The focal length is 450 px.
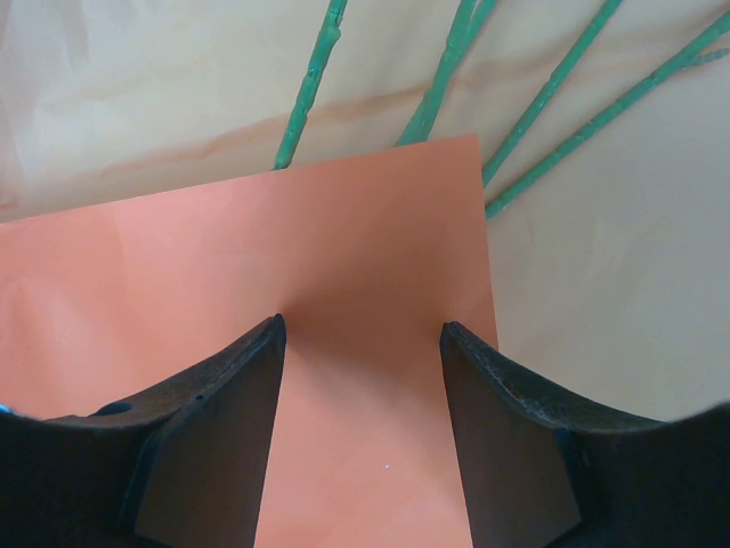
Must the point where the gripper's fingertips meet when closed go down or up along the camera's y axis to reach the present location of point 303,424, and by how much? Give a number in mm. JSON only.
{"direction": "down", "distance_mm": 38}

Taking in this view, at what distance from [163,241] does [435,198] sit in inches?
3.82

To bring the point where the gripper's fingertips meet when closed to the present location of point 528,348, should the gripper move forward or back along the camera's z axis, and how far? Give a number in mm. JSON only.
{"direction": "forward", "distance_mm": 33}

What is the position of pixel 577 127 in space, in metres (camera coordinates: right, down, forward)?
(0.079, -0.055, 0.168)

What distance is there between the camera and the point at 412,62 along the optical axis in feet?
0.540

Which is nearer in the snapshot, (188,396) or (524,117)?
(188,396)

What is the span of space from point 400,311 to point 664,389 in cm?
12.1

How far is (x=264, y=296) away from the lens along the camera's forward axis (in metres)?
0.160

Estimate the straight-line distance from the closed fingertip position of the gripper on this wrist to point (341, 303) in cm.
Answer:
1.4

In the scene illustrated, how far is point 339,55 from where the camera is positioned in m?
0.164

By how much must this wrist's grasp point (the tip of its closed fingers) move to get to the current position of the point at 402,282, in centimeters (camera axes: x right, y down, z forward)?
(1.4, -1.6, 0.6)

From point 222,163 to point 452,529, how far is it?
16.7 centimetres

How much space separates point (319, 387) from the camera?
0.165m

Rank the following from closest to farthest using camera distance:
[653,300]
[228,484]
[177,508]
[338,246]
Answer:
[177,508]
[228,484]
[338,246]
[653,300]

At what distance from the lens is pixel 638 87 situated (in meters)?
0.163

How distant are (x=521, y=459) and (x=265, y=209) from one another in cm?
11.4

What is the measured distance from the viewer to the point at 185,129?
0.169 m

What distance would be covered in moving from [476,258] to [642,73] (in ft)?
0.315

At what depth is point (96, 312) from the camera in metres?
0.167

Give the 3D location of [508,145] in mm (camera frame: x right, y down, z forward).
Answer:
(53, -47, 167)

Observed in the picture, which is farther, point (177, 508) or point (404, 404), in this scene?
point (404, 404)

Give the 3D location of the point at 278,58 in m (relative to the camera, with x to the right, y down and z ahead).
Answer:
(-0.033, -0.079, 0.165)

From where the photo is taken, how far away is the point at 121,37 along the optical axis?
164 mm

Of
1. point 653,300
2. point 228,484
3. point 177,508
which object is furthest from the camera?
point 653,300

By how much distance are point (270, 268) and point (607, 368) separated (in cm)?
14.1

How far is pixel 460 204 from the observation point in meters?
0.149

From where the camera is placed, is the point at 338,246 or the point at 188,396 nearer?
the point at 188,396
